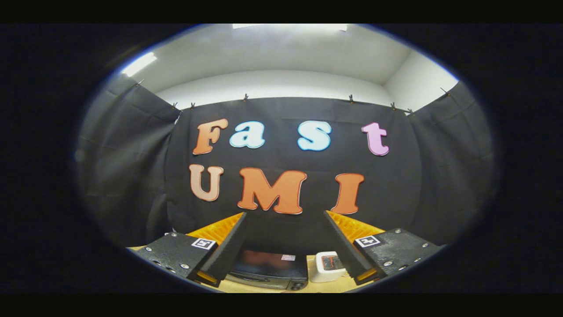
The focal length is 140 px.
Q: From the camera's point of view, which is nearer: the spot at pixel (225, 152) or the spot at pixel (258, 93)?
A: the spot at pixel (225, 152)
Q: Checking: how far is the spot at pixel (282, 167) from my camera right now in inches?
A: 33.7 inches
Q: Estimate how far from the lens the spot at pixel (337, 79) is. Answer in inches.
A: 69.5 inches
Q: Checking: how far is the spot at pixel (250, 64) from my camera right now in inches?
A: 66.6 inches
Q: Q: distance between the spot at pixel (404, 191) and the spot at pixel (337, 79) in inches?
A: 78.9 inches
